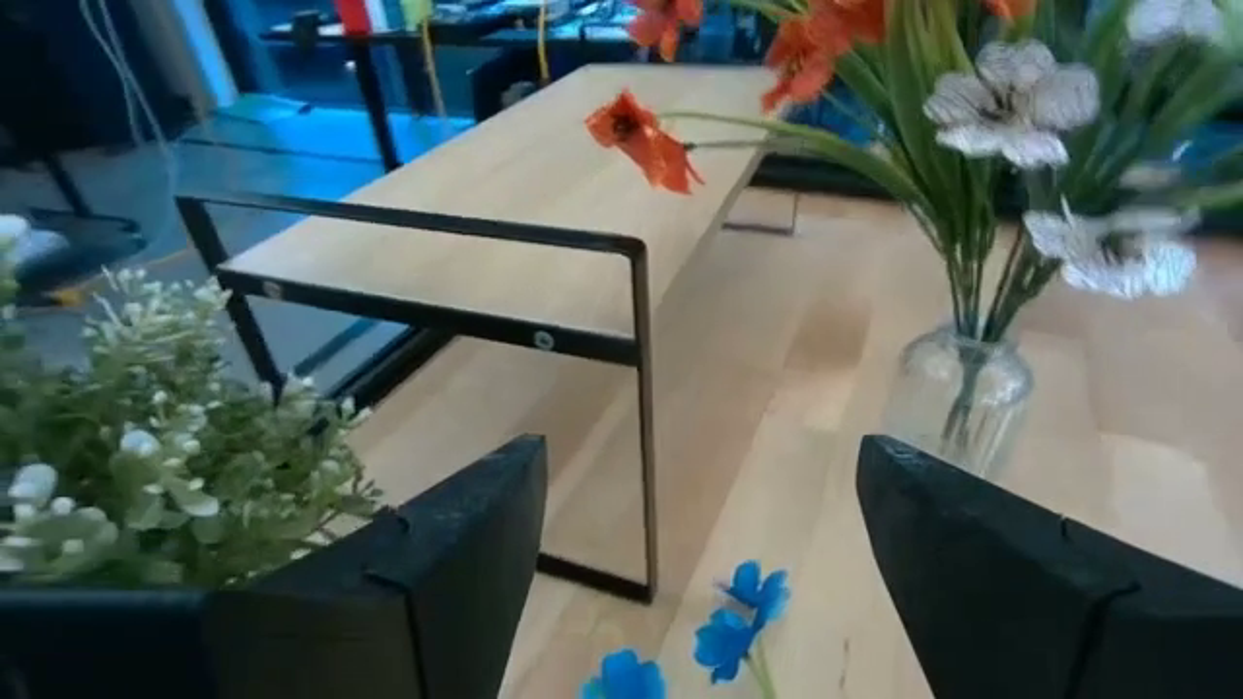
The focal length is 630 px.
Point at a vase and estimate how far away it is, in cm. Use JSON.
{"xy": [960, 391], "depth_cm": 29.3}
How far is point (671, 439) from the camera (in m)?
0.389
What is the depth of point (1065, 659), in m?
0.061
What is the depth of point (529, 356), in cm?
47.0
